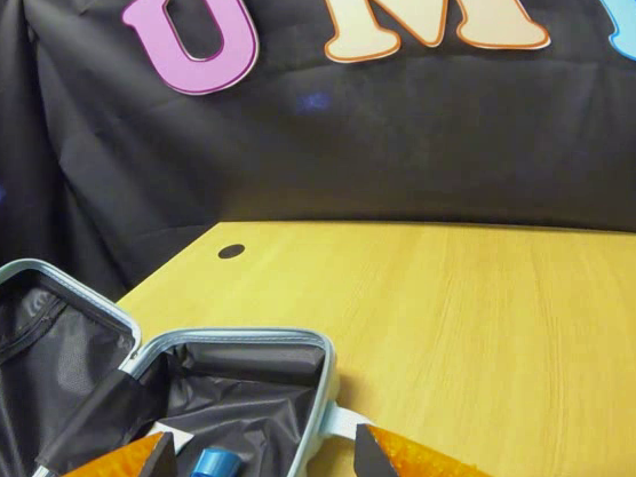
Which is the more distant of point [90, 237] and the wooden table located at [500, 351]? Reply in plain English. Between point [90, 237] and the wooden table located at [500, 351], the one lying at greater depth is point [90, 237].
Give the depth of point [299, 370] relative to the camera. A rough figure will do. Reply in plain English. Point [299, 370] is at a depth of 34 cm.
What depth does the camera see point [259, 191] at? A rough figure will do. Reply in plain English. The camera is separated from point [259, 191] by 75 cm.
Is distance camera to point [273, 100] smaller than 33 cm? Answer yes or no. no
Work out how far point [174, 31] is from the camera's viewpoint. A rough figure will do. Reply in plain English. The camera is separated from point [174, 31] by 59 cm.
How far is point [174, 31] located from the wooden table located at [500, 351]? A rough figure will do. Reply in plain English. The 3D distance between point [174, 31] and the wooden table located at [500, 351] comes to 81 cm.
